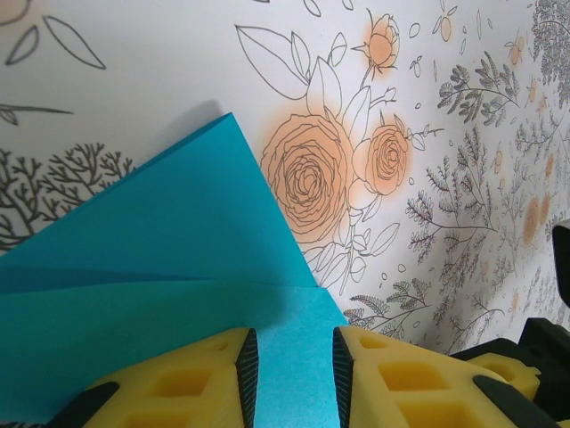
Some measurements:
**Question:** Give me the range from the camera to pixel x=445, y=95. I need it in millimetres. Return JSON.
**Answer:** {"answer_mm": 152}

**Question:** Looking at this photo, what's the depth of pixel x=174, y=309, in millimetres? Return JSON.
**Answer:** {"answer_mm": 76}

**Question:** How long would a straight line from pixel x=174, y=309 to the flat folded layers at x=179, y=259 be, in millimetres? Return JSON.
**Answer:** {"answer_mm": 11}

